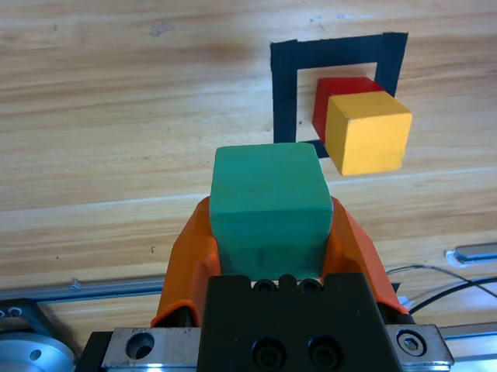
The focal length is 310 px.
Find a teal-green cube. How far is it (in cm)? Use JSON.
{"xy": [272, 207], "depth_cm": 10.4}
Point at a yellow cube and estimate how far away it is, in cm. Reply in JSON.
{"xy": [368, 124], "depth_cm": 17.6}
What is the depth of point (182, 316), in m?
0.085
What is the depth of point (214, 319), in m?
0.069
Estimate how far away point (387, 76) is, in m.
0.242
